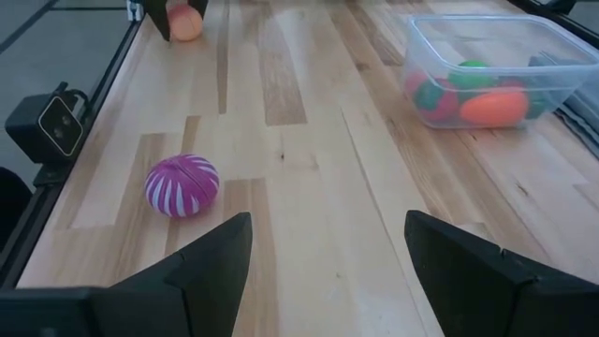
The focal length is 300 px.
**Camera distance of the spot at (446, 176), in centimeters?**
It's about 29.7 centimeters away.

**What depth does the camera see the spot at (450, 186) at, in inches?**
Looks like 11.3 inches.

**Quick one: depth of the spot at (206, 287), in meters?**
Looks like 0.068 meters.

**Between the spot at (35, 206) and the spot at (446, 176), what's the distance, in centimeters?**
Estimated: 36.9 centimeters.

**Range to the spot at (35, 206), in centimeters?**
About 25.2 centimeters from the camera.

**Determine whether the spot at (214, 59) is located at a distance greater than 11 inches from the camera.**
Yes.

